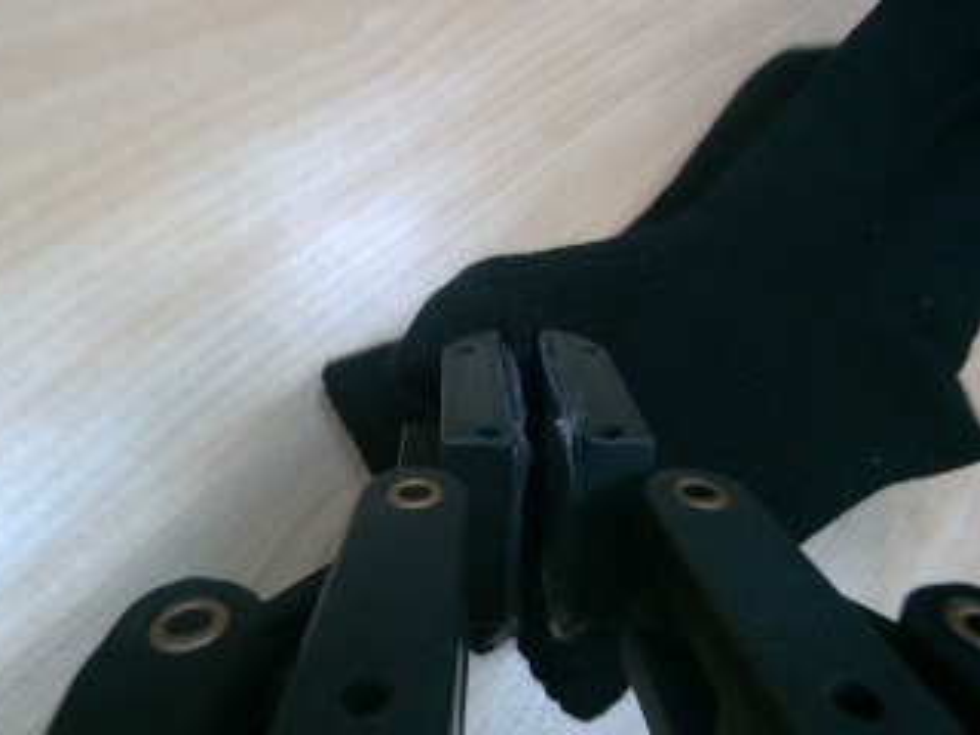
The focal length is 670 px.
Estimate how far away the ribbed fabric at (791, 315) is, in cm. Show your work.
Physical size ≈ 11.5 cm
Endpoints: (690, 166), (901, 478)
Size in pixels = √((901 − 690)² + (478 − 166)²) = 377 px
Distance = focal length × physical size / size in pixels = 670 × 11.5 / 377 = 20.4 cm
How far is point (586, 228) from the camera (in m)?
0.203
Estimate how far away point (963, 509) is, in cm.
19.1
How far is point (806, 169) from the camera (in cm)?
20.7
